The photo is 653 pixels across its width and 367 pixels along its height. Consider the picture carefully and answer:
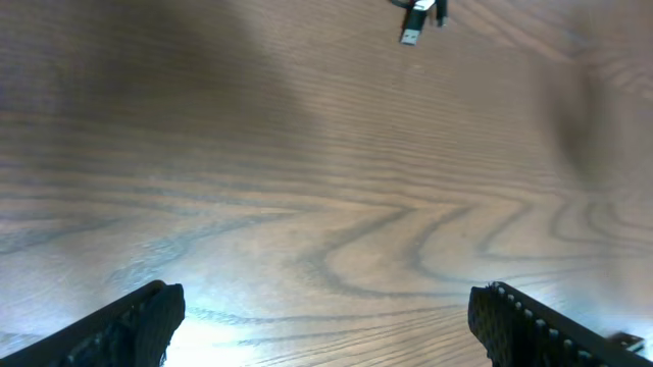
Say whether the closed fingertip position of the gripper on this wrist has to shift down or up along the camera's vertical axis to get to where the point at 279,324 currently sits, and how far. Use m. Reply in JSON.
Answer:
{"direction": "down", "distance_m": 0.063}

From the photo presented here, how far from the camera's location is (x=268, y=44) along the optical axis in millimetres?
226

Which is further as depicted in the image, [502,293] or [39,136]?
[39,136]

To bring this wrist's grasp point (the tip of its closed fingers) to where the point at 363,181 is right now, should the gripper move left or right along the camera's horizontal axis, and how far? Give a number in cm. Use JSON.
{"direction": "right", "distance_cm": 2.9}

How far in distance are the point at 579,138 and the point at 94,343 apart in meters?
0.553

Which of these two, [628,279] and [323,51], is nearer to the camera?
[323,51]

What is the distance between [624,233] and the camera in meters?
0.517

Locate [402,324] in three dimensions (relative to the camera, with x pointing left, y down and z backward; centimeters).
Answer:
(-6.3, 12.0, -28.2)

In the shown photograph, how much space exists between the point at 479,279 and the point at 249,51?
0.984 feet

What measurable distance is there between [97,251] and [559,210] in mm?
483

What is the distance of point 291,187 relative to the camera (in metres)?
0.233

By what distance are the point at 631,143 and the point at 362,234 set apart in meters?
0.553

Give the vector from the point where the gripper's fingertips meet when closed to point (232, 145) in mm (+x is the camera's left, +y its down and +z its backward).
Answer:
(61, -59, -118)

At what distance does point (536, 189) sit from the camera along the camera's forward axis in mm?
392

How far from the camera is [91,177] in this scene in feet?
0.574

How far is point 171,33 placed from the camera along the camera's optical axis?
0.643ft

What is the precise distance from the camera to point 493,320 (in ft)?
0.306

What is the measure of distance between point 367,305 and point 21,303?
0.212m

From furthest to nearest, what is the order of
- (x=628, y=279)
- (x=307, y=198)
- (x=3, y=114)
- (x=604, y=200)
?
(x=628, y=279) > (x=604, y=200) > (x=307, y=198) > (x=3, y=114)

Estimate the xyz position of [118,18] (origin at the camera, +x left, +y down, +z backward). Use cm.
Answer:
(11.7, -9.2, -18.2)

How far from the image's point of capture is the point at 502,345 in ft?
0.290

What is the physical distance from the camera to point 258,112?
22.2 cm

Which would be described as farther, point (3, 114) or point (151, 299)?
point (3, 114)

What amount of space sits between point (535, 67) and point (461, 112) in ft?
0.500

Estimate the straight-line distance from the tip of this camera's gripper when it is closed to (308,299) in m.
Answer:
0.152

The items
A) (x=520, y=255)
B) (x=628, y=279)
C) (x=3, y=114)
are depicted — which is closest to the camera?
(x=3, y=114)

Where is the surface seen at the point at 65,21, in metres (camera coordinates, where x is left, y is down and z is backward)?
(0.137, -0.084, -0.171)
